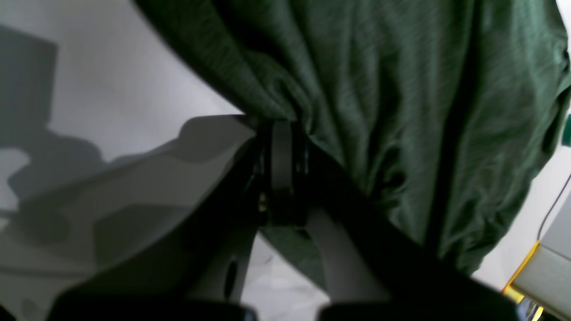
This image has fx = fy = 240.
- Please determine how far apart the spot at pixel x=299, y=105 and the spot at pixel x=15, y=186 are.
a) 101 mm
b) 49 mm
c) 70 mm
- a
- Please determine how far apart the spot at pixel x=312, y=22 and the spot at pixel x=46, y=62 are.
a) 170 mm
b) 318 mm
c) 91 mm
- c
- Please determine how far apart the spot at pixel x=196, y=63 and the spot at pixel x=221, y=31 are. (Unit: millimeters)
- 14 mm.
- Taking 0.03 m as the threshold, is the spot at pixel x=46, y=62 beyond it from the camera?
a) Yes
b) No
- a
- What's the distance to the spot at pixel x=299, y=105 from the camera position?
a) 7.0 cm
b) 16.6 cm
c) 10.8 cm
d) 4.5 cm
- c
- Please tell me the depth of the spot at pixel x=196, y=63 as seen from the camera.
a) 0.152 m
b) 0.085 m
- b
